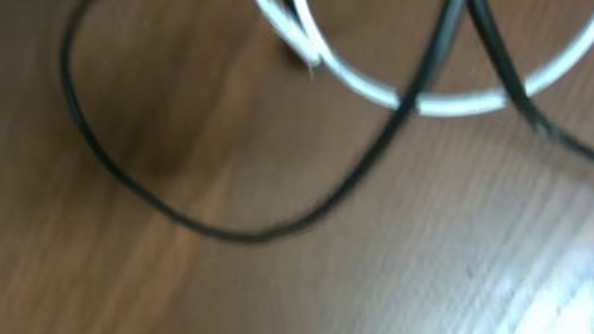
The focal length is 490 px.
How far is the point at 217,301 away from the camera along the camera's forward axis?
24.8 centimetres

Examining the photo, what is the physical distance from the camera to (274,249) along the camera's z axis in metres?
0.247

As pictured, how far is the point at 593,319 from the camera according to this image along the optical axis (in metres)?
0.237

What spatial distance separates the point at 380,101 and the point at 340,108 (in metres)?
0.020

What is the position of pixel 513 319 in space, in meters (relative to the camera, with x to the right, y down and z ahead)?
(0.106, 0.075, 0.239)

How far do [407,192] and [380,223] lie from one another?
0.067ft

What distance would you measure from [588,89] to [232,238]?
0.612ft

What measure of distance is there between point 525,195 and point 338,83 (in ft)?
0.347

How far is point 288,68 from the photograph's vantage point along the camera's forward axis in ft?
0.814

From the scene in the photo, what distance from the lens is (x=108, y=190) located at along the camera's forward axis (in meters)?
0.253

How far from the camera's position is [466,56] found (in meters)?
0.243

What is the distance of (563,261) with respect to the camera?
0.781 ft

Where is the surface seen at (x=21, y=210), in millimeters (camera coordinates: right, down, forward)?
(-151, 24, 256)

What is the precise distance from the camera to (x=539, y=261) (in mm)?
239

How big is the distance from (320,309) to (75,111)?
0.543 ft

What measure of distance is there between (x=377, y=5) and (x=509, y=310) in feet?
0.535

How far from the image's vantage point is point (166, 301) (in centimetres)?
25.0

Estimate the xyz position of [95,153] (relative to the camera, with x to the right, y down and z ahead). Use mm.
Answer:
(-108, -7, 254)
